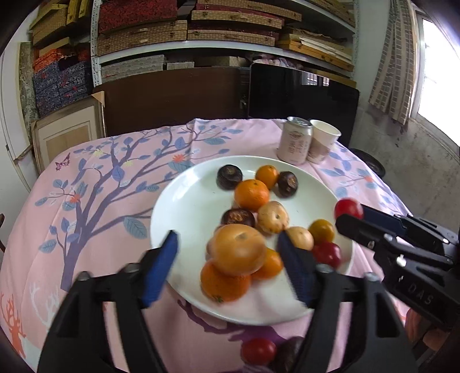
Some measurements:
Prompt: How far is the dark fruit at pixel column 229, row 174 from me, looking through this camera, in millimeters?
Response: 273

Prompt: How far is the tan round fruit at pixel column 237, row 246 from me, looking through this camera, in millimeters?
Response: 120

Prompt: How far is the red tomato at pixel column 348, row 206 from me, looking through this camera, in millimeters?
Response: 130

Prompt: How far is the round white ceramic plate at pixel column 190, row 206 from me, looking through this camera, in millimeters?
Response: 243

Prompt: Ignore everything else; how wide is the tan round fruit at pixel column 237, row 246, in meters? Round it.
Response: 0.04

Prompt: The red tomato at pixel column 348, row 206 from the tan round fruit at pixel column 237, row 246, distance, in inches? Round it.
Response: 4

